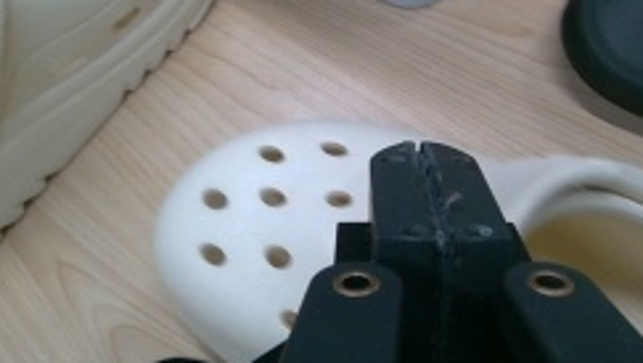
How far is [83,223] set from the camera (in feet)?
0.932

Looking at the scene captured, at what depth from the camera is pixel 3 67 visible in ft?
0.839

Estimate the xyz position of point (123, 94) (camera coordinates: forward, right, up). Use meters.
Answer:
(0.310, -0.103, 0.046)

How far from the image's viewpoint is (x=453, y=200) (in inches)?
3.37

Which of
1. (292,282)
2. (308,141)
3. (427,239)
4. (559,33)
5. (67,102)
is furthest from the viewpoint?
(67,102)

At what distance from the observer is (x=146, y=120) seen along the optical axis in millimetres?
304

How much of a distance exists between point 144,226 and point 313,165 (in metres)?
0.112

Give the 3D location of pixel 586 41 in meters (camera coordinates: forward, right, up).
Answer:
(0.234, 0.113, 0.060)

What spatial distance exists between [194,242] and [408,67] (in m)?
0.143

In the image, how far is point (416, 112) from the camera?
0.264m

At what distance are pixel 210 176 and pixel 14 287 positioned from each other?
139 mm

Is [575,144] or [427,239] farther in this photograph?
[575,144]

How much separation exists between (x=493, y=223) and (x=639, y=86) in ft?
0.598

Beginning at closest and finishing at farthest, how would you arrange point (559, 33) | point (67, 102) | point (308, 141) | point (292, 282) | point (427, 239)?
1. point (427, 239)
2. point (292, 282)
3. point (308, 141)
4. point (559, 33)
5. point (67, 102)

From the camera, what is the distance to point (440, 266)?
77 mm

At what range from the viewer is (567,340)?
61 millimetres

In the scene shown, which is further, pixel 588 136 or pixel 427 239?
pixel 588 136

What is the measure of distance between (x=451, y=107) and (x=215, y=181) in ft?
0.392

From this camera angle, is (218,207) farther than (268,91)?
No

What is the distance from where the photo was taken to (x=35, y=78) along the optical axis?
0.270 meters

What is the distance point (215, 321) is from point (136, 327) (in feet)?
0.289

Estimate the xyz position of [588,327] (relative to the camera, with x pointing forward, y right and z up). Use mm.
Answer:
(63, 30, -16)

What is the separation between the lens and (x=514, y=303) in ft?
0.225
